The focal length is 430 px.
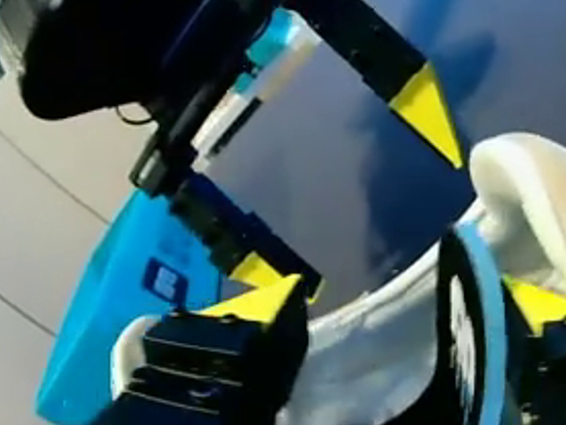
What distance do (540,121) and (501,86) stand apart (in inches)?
2.60

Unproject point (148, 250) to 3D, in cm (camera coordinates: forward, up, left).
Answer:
(51.1, -5.1, 16.5)

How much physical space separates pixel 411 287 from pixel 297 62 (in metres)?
1.592

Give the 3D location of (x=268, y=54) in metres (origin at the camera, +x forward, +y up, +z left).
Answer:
(1.566, 0.589, 0.070)

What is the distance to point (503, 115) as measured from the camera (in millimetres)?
276

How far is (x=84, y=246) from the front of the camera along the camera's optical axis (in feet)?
7.564

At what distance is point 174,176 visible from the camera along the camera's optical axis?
0.196m

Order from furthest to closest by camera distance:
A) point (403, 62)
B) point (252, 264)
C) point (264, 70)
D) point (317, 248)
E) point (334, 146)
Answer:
point (264, 70) > point (334, 146) > point (317, 248) > point (252, 264) > point (403, 62)

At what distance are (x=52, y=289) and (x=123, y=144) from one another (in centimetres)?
96.7

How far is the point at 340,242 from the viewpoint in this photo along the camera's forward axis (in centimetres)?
37.6

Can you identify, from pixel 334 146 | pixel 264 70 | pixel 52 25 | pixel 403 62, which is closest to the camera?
pixel 52 25

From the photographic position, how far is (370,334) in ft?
0.496

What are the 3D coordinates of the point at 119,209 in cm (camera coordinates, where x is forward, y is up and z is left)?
(245.2, -2.4, 97.6)

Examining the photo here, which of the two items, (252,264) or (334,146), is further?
(334,146)

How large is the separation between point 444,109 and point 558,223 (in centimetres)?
7.4

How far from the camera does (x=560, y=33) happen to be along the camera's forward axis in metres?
0.259

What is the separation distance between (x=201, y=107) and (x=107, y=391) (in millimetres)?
413

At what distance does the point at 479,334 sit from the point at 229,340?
0.176 feet

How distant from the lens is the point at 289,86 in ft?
2.818

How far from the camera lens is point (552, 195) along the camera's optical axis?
0.078 meters

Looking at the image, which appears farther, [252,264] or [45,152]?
[45,152]

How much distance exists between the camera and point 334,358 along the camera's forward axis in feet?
0.514

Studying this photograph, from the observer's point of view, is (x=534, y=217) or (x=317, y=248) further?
(x=317, y=248)
